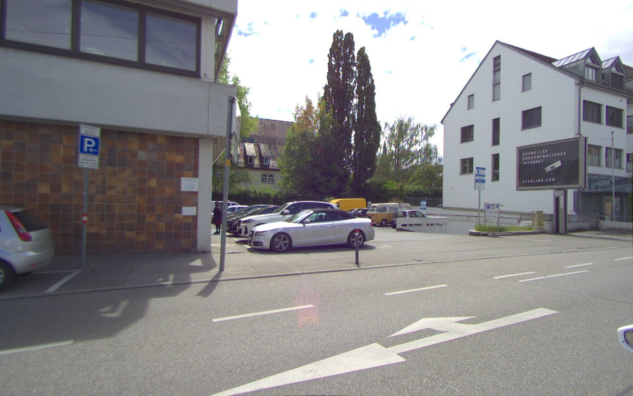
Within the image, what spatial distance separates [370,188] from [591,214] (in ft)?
91.9

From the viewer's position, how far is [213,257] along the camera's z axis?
9.00m

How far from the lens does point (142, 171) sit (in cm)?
938

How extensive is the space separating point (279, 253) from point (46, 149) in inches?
264

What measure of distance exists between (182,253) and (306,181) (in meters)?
37.7

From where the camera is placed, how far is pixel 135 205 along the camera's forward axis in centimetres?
935

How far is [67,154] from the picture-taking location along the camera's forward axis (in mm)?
8691

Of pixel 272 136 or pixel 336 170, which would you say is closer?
pixel 336 170

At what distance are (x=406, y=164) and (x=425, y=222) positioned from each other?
49.4 meters

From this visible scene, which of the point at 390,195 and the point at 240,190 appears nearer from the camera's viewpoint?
the point at 240,190

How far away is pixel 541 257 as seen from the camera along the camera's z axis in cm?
953

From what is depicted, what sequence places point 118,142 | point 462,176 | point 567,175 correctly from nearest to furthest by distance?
point 118,142
point 567,175
point 462,176

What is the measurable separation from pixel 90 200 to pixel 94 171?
856mm

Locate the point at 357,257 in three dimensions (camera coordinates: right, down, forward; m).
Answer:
(1.06, 1.52, 8.92)

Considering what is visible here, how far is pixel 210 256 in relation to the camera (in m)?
8.82

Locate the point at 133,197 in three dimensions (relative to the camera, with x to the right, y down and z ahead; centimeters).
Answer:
(-532, -8, 932)

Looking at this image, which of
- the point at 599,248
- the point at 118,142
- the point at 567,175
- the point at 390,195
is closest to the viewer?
the point at 118,142

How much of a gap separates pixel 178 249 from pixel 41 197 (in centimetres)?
361

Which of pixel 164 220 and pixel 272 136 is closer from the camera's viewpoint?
pixel 164 220

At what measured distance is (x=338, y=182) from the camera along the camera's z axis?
4823 cm

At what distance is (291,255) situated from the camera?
9.35m

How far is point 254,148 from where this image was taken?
64367mm

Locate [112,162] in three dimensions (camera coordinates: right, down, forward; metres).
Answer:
(-5.77, -1.03, 9.07)
